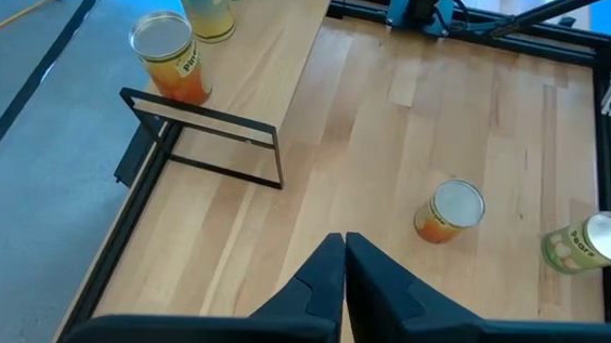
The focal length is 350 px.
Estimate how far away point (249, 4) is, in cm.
53.9
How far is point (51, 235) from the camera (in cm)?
139.0
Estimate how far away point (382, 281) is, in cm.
7.2
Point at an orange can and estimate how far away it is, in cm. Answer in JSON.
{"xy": [161, 40], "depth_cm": 38.5}
